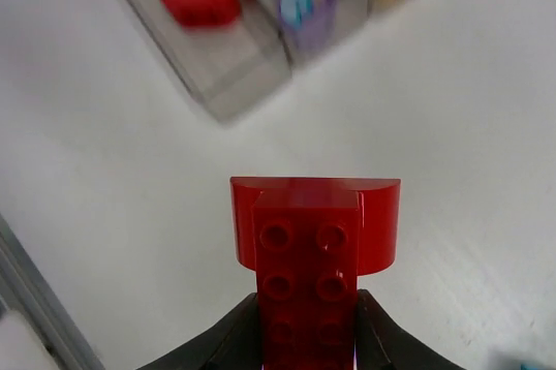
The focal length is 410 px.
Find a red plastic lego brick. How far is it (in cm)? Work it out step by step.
Pixel: (194, 11)
Edge pixels: (170, 11), (241, 11)
Size in pixels = 241 - 170 = 71 px
Physical size: about 5.7 cm
Distance = focal length * physical size / size in pixels = 410 * 5.7 / 71 = 32.9 cm
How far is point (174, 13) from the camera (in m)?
0.33
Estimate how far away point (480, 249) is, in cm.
32.5
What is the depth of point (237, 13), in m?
0.34
